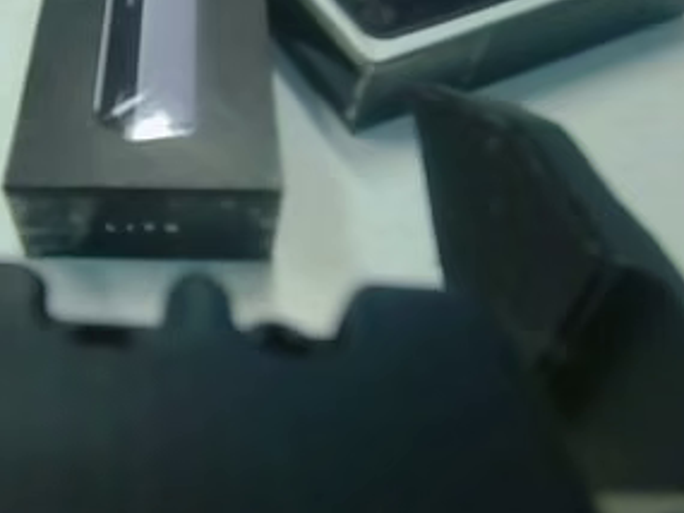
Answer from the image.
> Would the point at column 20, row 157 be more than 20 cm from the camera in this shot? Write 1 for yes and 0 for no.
0
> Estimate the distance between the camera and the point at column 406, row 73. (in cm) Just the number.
16.1
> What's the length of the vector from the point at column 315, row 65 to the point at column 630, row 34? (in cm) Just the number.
8.3
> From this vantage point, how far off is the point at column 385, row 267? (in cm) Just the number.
15.1
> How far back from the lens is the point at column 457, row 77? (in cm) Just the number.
17.3
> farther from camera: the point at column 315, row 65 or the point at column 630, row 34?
point at column 630, row 34
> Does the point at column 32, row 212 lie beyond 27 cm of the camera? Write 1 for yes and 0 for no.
0
